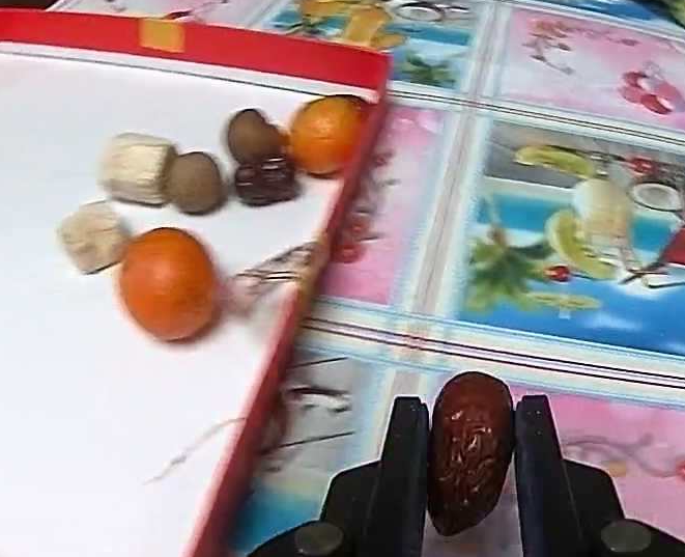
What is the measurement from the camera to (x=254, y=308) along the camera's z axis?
187 mm

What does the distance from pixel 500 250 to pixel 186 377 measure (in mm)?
121

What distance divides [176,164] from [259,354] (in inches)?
3.19

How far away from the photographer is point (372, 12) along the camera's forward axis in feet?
1.240

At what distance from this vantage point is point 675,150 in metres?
0.275

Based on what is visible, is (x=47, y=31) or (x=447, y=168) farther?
(x=47, y=31)

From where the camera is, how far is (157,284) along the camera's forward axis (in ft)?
0.594

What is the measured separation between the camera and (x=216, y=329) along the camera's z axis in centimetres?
20.1

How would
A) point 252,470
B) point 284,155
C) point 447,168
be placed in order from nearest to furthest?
point 252,470 → point 284,155 → point 447,168

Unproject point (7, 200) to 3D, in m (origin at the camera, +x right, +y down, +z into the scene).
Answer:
(-0.142, -0.030, 0.241)

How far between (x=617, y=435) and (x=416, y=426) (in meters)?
0.095

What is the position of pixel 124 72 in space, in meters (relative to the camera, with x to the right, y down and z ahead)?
(-0.118, -0.104, 0.310)

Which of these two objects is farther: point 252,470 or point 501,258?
point 501,258

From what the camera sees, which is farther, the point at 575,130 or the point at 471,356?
the point at 575,130

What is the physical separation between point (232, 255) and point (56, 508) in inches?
4.17

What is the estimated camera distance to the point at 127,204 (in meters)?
0.239

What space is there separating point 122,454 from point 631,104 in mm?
289

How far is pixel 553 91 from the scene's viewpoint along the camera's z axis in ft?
1.020

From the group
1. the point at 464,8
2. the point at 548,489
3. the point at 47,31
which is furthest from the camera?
the point at 464,8

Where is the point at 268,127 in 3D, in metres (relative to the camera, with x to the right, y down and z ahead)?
(-0.030, -0.059, 0.246)

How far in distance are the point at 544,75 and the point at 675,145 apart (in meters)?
0.085

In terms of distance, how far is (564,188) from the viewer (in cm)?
25.5

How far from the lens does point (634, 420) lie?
0.179 m
